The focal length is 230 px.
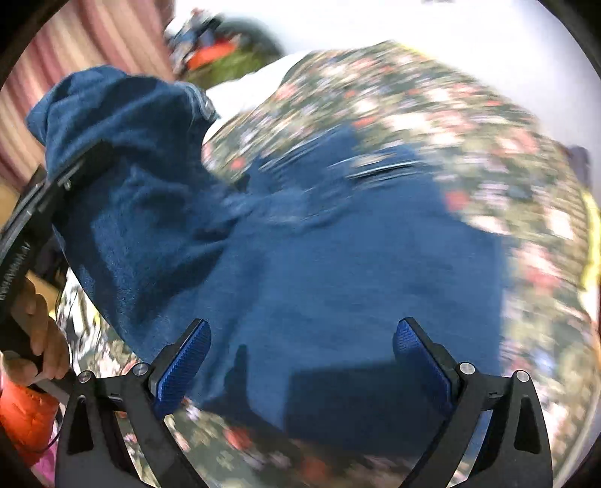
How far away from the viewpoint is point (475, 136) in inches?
7.76

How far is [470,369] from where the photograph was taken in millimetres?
61

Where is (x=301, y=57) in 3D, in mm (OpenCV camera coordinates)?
(-5, -616, 531)

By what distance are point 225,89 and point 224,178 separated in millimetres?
402

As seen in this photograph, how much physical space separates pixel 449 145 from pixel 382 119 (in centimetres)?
9.4

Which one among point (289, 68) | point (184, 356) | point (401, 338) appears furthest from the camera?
point (289, 68)

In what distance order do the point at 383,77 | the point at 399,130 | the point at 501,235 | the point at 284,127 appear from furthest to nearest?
the point at 383,77 → the point at 284,127 → the point at 399,130 → the point at 501,235

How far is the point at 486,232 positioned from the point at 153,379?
9.01 inches

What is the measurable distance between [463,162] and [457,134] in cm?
4.7

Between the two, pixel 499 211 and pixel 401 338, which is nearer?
pixel 401 338

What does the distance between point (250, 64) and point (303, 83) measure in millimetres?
1191

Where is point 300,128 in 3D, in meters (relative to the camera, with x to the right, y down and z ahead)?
(-0.004, -0.197, 0.327)

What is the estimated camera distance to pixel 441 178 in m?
0.192

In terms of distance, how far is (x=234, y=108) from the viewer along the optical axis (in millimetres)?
487

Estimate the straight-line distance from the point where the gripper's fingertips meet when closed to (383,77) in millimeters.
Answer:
541

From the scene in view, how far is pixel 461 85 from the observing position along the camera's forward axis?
0.333m

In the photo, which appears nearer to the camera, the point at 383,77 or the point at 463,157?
the point at 463,157

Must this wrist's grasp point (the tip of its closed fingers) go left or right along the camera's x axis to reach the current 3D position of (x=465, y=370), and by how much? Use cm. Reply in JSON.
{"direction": "right", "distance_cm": 5.9}

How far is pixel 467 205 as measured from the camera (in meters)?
0.180

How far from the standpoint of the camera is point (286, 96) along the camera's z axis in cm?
43.4

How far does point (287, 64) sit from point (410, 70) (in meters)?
0.374

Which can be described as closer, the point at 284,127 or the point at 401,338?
the point at 401,338

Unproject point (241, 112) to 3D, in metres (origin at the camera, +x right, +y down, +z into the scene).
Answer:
(-0.155, -0.357, 0.491)

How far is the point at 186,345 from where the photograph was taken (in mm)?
83

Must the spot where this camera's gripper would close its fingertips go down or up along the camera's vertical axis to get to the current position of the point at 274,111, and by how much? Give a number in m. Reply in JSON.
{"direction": "up", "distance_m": 0.338}

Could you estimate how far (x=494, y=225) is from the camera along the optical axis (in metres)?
0.165

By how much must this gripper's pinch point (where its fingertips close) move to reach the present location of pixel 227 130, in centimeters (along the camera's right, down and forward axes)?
(-16.0, -29.7, 29.1)
